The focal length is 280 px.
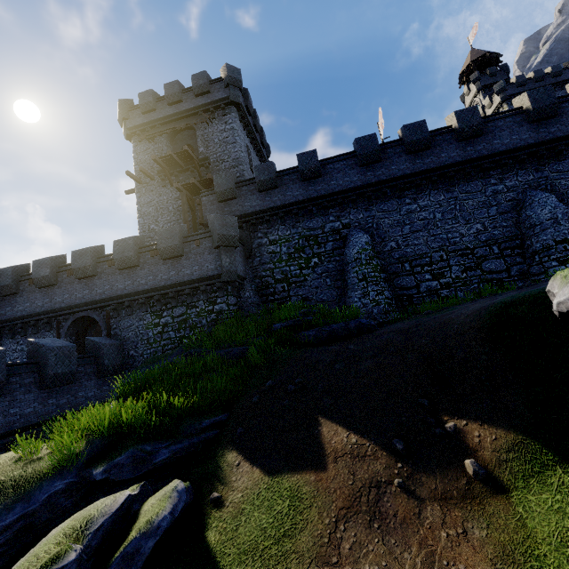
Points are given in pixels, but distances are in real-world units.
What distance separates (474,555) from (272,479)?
3610 mm

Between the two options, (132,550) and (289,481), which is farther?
(289,481)

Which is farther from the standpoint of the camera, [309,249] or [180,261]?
[309,249]

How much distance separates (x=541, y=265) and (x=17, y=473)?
2260cm

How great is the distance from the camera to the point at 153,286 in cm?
1698

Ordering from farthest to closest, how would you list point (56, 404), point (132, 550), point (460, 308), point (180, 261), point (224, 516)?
point (180, 261) → point (56, 404) → point (460, 308) → point (224, 516) → point (132, 550)

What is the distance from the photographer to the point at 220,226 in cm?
1622

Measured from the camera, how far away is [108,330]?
1753cm

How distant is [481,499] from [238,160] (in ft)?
78.2

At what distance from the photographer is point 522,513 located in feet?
15.1

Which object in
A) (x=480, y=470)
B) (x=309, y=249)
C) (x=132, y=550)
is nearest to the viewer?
(x=132, y=550)

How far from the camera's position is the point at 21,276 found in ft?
62.8

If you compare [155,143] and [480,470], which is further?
[155,143]

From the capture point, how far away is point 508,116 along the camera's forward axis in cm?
1723

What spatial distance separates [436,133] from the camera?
1783 cm

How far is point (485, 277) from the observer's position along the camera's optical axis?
1659cm

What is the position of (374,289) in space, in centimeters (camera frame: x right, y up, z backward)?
(514, -28, -1620)

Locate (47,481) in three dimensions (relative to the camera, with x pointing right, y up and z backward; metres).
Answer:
(-5.28, -4.39, -6.34)

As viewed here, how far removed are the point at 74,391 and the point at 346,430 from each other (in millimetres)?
13714

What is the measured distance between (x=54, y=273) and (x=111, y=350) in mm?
7276

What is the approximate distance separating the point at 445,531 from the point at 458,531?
0.62ft

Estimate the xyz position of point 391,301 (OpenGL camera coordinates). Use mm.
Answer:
(6213, -1005, -16500)

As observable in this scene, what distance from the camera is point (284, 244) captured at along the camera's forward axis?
63.2 ft
